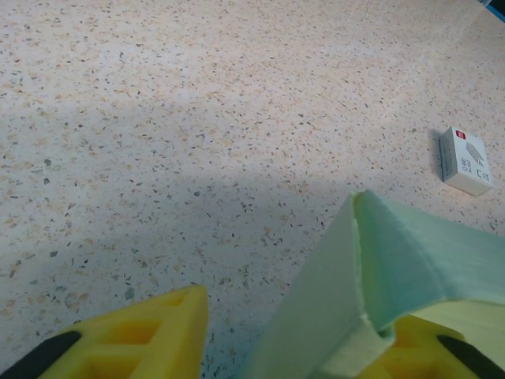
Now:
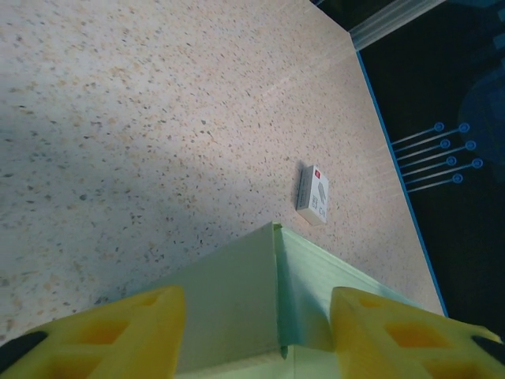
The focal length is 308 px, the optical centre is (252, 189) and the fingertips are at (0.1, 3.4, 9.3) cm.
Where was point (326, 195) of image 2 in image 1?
[483, 156]
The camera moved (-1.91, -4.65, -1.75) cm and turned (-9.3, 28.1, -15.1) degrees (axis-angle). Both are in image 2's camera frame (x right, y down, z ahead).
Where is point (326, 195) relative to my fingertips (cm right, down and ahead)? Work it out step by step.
Same point in image 1: (483, 156)
Lens distortion: small
Corrected for the turn = (483, 156) rotated by (9.3, -28.1, 15.1) degrees = (309, 149)
Shift in y = 149 − 195 = -46 px
Pixels from centre = 149 − 189 = -40 px
Depth = (focal length × move down − pixels from centre × move ahead) / shift = (308 × (-4.65) − (-40) × (-1.75)) / (-46) = (-1432.2 − 70) / (-46) = -1502.2 / (-46) = 32.7 cm
Right of the camera = (x − centre x) × depth / focal length = (326 − 252) × 32.7 / 308 = 7.9 cm
Down from the camera = (y − centre y) × depth / focal length = (195 − 189) × 32.7 / 308 = 0.6 cm
From the fingertips = (right, down, depth) − fingertips = (7.9, 0.6, 32.7) − (0.1, 3.4, 9.3) = (7.8, -2.8, 23.4) cm
Is that point where the fingertips would close? no
